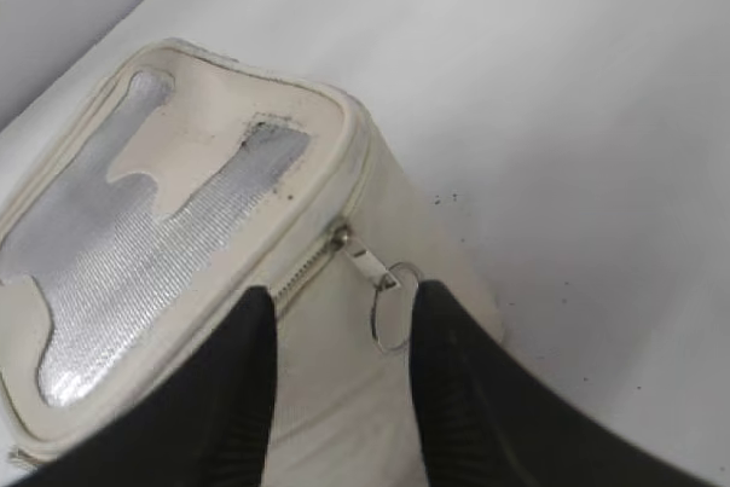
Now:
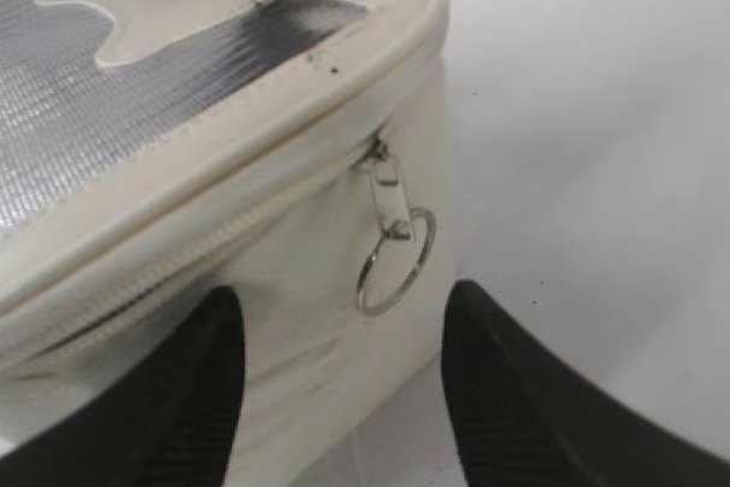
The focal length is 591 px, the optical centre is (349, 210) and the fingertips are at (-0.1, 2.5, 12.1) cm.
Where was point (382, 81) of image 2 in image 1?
[320, 195]
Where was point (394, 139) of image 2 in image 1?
[359, 220]
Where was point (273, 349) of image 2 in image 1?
[331, 388]
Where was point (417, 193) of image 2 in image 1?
[406, 251]
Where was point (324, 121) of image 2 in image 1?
[289, 233]
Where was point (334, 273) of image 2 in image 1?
[353, 330]
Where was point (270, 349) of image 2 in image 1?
[327, 389]
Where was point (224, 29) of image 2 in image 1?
[224, 172]
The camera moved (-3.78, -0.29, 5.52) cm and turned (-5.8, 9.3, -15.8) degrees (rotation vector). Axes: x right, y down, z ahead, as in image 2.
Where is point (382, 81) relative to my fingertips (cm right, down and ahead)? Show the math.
Match in image 1: (320, 195)
Lens distortion: small
Without the rotation = (320, 195) rotated by (5.8, -9.3, 15.8) degrees = (236, 113)
Disparity in x = 236 - 382 = -146 px
Pixels from centre = 236 - 349 = -113 px
Depth = (focal length * move right - pixels from centre * move ahead) / disparity = (591 * (-3.78) - (-113) * 5.52) / (-146) = (-2233.98 - (-623.76)) / (-146) = -1610.22 / (-146) = 11.0 cm
Right of the camera = (x - centre x) * depth / focal length = (382 - 349) * 11.0 / 591 = 0.6 cm
Down from the camera = (y - centre y) * depth / focal length = (81 - 210) * 11.0 / 591 = -2.4 cm
From the fingertips = (right, down, depth) - fingertips = (0.6, -2.4, 11.0) - (-0.1, 2.5, 12.1) = (0.7, -4.9, -1.1) cm
Would closing now pinch that exact spot? no
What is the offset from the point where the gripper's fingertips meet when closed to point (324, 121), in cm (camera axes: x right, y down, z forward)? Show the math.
Match in image 1: (289, 233)
Lens distortion: small
Without the rotation = (289, 233) rotated by (5.8, -9.3, 15.8) degrees = (195, 142)
Disparity in x = 195 - 324 = -129 px
Pixels from centre = 195 - 349 = -154 px
Depth = (focal length * move right - pixels from centre * move ahead) / disparity = (591 * (-3.78) - (-154) * 5.52) / (-129) = (-2233.98 - (-850.08)) / (-129) = -1383.9 / (-129) = 10.7 cm
Right of the camera = (x - centre x) * depth / focal length = (324 - 349) * 10.7 / 591 = -0.5 cm
Down from the camera = (y - centre y) * depth / focal length = (121 - 210) * 10.7 / 591 = -1.6 cm
From the fingertips = (right, down, depth) - fingertips = (-0.5, -1.6, 10.7) - (-0.1, 2.5, 12.1) = (-0.4, -4.1, -1.4) cm
Would closing now pinch that exact spot? no
